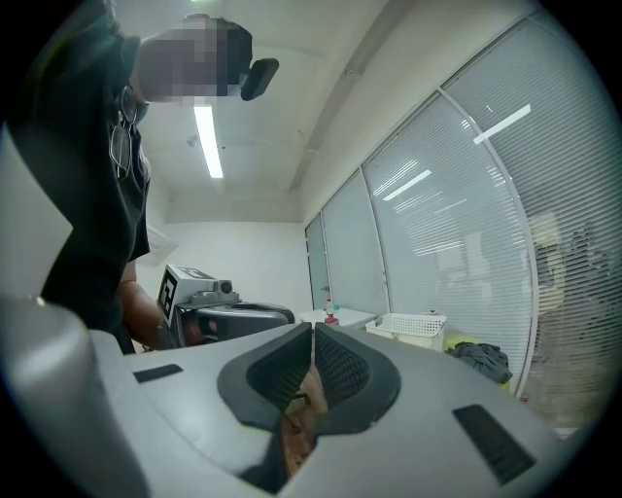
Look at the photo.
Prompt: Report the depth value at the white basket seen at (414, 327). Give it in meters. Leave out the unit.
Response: 0.66

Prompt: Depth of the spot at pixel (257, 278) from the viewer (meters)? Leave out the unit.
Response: 2.86

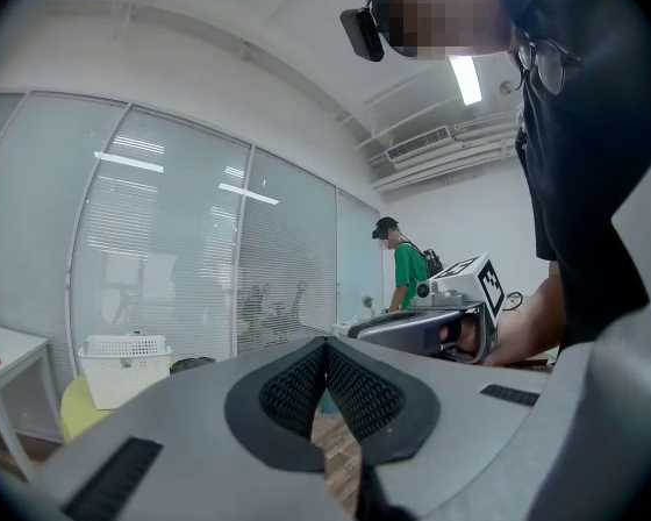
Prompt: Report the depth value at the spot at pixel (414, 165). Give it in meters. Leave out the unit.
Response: 2.11

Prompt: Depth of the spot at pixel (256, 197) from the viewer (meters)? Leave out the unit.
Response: 1.32

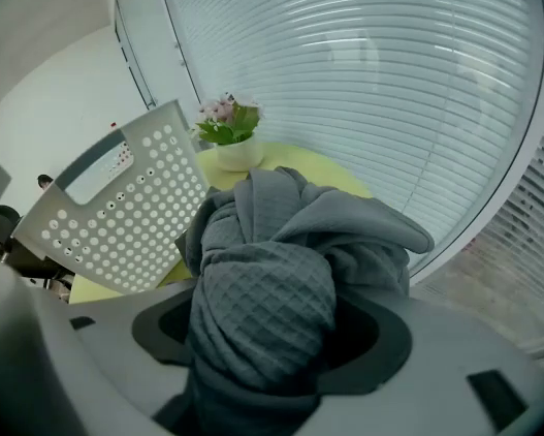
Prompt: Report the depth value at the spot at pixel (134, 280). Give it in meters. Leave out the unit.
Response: 0.18

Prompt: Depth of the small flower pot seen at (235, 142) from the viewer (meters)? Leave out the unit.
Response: 0.35

